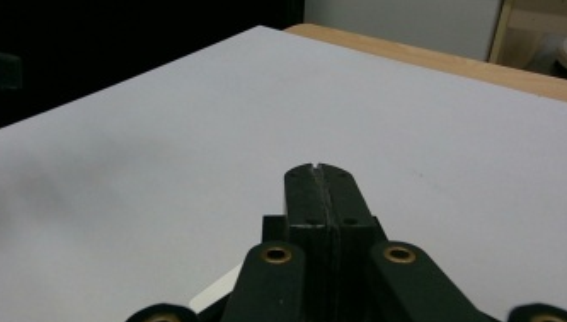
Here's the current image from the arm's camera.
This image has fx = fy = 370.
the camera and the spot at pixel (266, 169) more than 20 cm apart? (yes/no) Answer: Yes
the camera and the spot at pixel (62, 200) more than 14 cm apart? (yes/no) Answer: Yes
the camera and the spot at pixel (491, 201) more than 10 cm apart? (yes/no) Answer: Yes
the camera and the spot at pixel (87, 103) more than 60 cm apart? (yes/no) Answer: No
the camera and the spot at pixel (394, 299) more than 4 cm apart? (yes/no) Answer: Yes
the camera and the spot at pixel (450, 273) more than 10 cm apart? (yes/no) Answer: Yes
